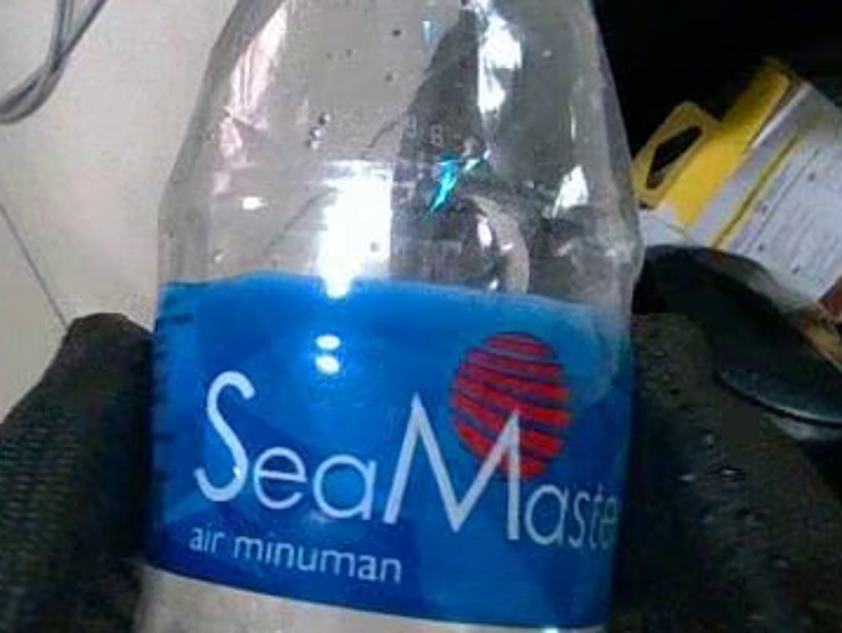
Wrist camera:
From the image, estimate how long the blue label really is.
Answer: 3.9 cm
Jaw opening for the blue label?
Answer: 2.4 cm
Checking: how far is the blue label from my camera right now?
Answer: 7.0 cm
